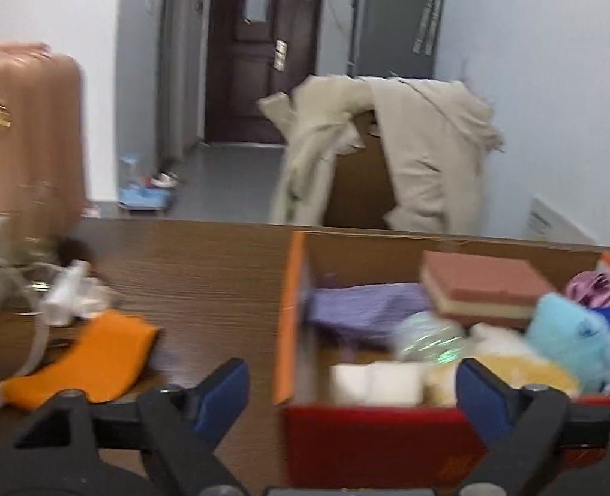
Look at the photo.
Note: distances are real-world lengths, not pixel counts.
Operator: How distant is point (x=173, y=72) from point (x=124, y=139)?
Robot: 132 cm
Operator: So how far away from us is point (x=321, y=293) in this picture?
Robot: Approximately 38 cm.
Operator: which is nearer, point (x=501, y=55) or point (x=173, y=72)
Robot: That's point (x=501, y=55).
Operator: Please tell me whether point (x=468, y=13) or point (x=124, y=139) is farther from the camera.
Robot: Point (x=124, y=139) is farther.
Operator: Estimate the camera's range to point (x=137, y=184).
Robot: About 281 cm from the camera.
